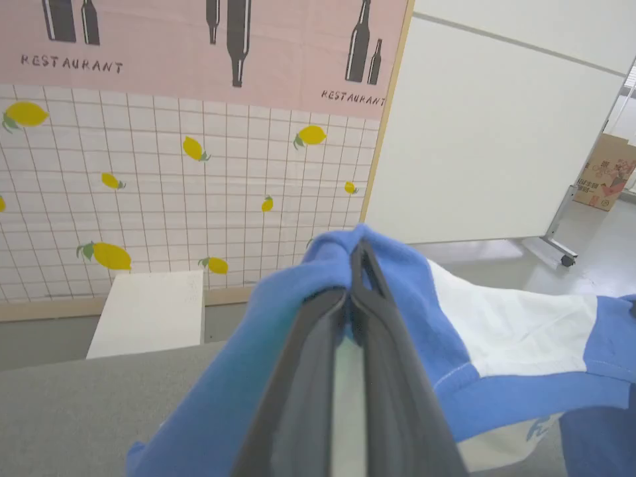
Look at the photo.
Measured in 3D, the distance from the spot at 496,235 to the cardboard box at pixel 607,173 is 1635 millimetres.
The z-distance from the camera to the cardboard box at pixel 607,173 is 2323 millimetres.
The photo places the spot at 26,230 at a depth of 770 millimetres.
In the real scene, the spot at 193,181 and the spot at 26,230 are separated by 398 millimetres, point to point.
Relative to the camera, the spot at 522,112 sits at a depth of 1199 millimetres.
The camera's distance to the spot at 496,235 comes out to 1542 millimetres.
The spot at 474,267 lies at roughly 1483 millimetres from the camera.
The spot at 474,267 lies at a distance from the spot at 87,132 of about 1487 millimetres.
